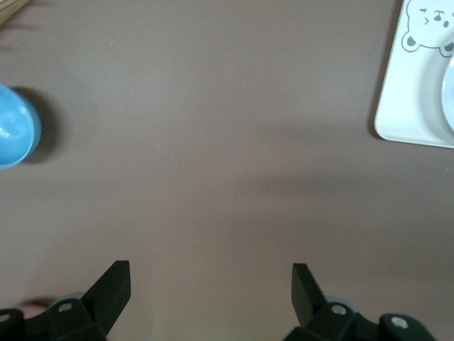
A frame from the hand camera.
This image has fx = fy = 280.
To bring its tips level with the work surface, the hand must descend 36.1 centimeters.
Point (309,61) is 0.0 centimeters above the work surface.
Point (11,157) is 2.4 centimeters above the work surface.
